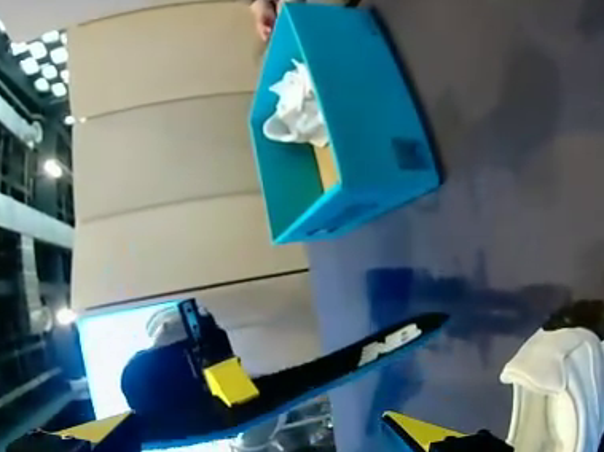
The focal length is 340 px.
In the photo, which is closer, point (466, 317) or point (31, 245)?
point (466, 317)

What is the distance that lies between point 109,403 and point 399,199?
1833 millimetres

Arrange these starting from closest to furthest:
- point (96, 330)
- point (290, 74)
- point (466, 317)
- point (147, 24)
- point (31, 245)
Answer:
point (466, 317)
point (290, 74)
point (96, 330)
point (147, 24)
point (31, 245)

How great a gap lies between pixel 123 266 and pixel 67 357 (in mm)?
5050

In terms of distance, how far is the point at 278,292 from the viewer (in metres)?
1.95

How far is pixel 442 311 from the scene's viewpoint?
0.42 m

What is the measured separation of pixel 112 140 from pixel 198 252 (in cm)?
108.2

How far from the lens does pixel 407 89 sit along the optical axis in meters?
0.42

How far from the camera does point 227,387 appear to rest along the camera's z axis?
0.649ft

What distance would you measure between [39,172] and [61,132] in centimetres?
86.6

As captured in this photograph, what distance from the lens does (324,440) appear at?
1.96 meters

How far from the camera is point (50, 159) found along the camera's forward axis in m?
4.91

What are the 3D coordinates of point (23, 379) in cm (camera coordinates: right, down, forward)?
(-469.8, 235.8, 375.2)

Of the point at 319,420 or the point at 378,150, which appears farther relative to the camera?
the point at 319,420

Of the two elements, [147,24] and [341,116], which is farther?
[147,24]

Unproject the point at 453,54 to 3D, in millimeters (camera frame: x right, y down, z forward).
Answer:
(179, -208, 329)

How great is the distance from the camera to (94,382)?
4.741ft

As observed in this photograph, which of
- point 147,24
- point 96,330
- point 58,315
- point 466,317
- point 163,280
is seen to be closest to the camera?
point 466,317

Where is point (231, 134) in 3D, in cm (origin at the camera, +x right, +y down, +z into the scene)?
(-48.0, -67.1, 232.2)

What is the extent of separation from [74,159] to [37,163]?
4.40 meters

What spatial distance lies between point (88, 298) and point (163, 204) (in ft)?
2.59

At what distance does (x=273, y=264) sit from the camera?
200.2 cm

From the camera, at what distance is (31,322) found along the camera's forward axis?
4315mm
